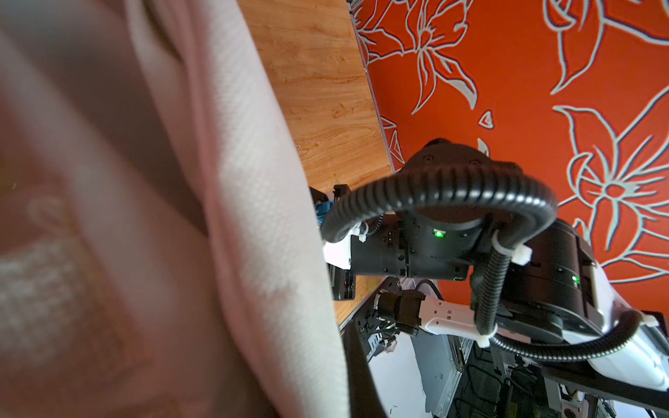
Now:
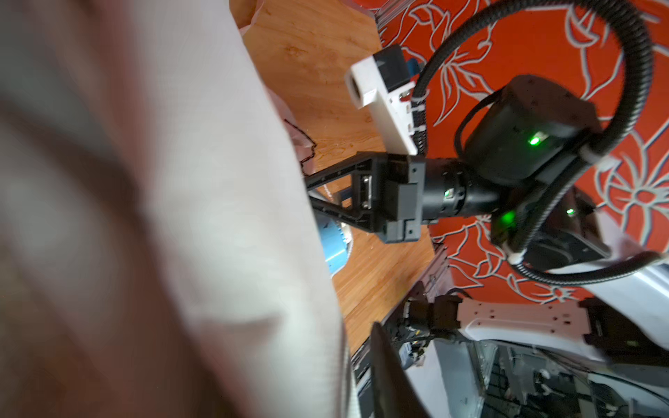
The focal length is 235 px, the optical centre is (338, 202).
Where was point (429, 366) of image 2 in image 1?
[401, 350]
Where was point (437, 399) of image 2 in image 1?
[408, 379]
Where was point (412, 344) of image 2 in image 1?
[380, 335]
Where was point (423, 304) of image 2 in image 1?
[392, 296]
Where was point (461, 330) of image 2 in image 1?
[422, 327]
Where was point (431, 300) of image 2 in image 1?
[401, 291]
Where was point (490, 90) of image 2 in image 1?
[466, 77]
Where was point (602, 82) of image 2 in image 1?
[579, 70]
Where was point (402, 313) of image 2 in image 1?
[373, 304]
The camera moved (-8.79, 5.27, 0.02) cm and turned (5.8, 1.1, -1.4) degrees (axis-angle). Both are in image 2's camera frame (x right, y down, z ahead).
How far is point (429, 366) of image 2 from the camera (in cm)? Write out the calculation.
In image 1: (401, 350)
Lens distortion: small, but non-square pixels can throw off triangulation
Depth by eye ≈ 63.6 cm
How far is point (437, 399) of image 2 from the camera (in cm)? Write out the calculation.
In image 1: (408, 379)
Lens distortion: small, but non-square pixels can throw off triangulation
Depth by eye ≈ 64.1 cm
